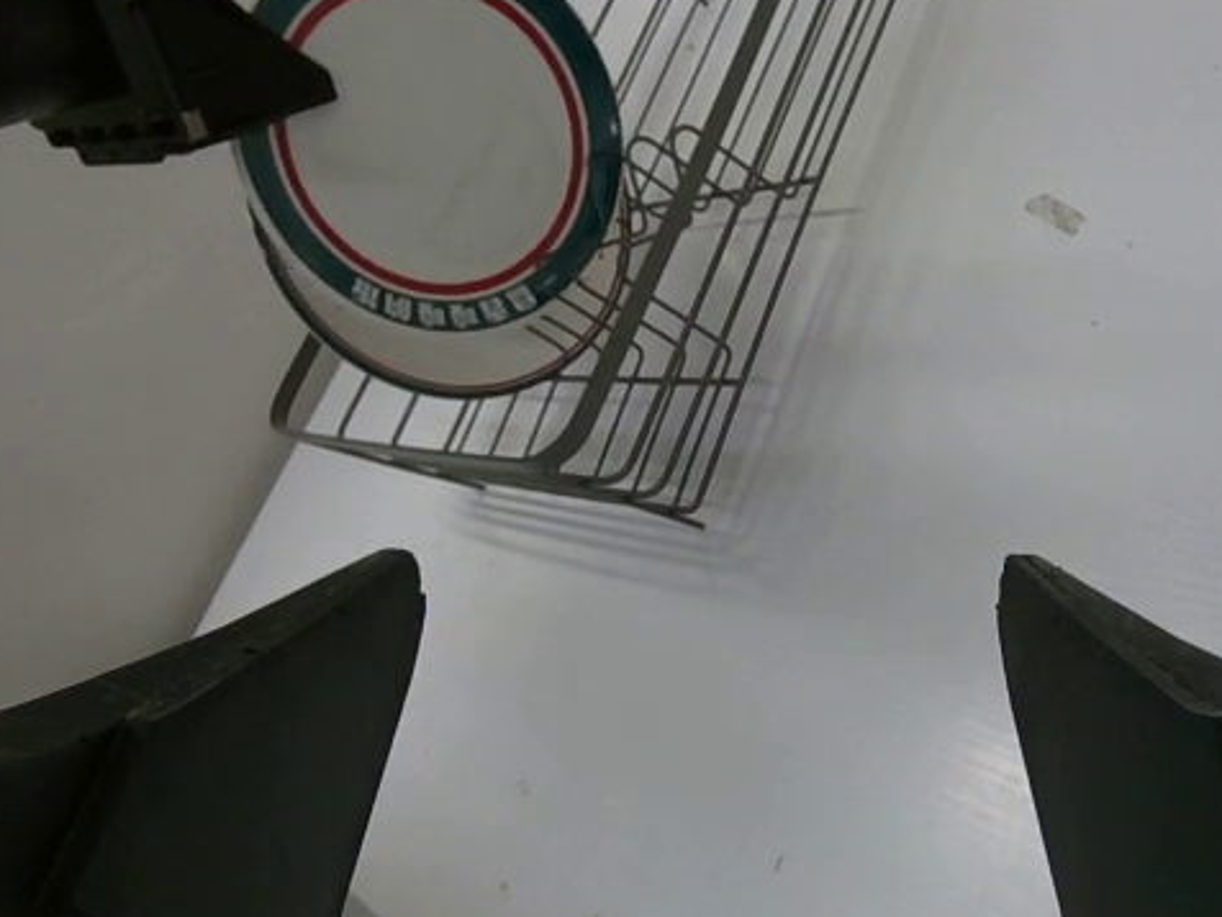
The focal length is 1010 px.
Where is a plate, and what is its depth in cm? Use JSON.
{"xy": [455, 178], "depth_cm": 45.4}
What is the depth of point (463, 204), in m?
0.457
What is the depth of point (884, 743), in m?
0.350
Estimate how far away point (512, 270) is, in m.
0.472
